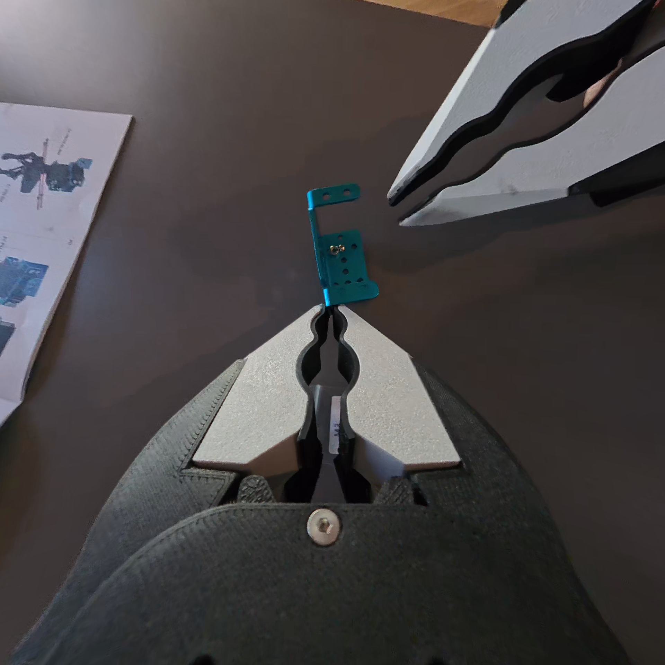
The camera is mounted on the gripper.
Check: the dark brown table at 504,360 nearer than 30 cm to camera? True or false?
True.
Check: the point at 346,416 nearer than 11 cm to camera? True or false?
True.
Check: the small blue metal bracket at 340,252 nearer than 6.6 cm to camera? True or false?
False.
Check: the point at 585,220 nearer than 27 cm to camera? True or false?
True.
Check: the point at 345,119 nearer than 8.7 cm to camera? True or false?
False.
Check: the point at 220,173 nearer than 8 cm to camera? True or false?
False.
